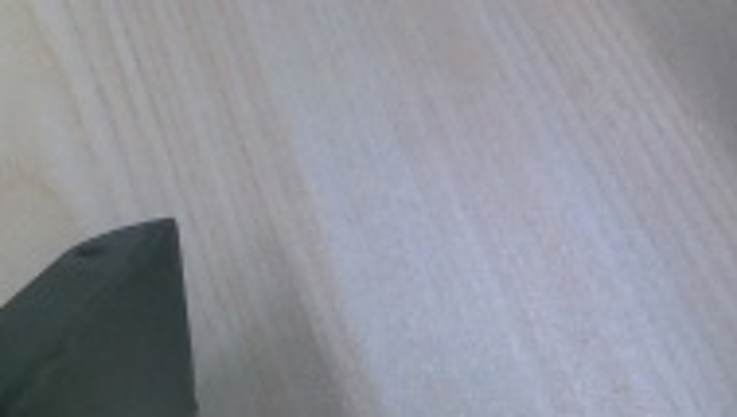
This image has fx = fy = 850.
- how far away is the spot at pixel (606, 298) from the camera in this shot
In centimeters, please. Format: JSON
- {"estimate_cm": 10.7}
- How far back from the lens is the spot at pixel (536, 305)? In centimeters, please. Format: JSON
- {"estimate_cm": 10.8}
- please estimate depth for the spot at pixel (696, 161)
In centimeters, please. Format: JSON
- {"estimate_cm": 11.6}
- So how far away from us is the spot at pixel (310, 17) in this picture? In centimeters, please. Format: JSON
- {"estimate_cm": 13.5}
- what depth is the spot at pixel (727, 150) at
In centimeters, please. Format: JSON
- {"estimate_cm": 11.6}
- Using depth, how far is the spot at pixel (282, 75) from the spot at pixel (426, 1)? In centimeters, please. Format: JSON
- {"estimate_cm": 2.6}
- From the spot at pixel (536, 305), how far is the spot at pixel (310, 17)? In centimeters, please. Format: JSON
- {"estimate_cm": 5.9}
